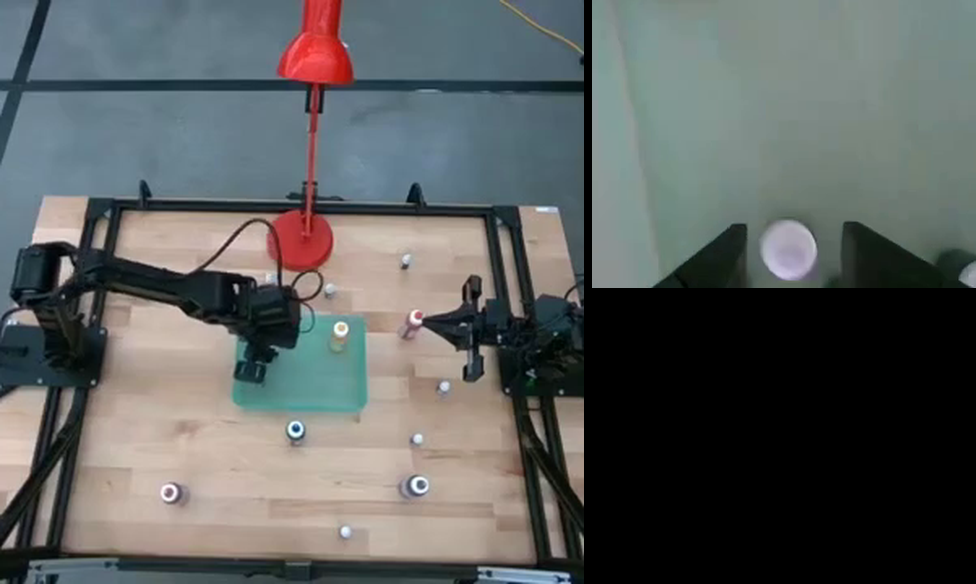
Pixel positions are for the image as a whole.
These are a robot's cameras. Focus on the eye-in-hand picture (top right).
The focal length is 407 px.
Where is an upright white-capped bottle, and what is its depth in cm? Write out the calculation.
Position in the image: (790, 248)
Edge pixels: (789, 219), (789, 279)
Apparent size = 279 − 219 = 60 px
True size ≈ 2.1 cm
Distance from the camera = focal length × true size ÷ apparent size = 407 × 2.1 ÷ 60 = 14.2 cm
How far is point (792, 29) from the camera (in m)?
0.168
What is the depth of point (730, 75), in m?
0.169
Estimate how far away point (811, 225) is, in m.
0.164
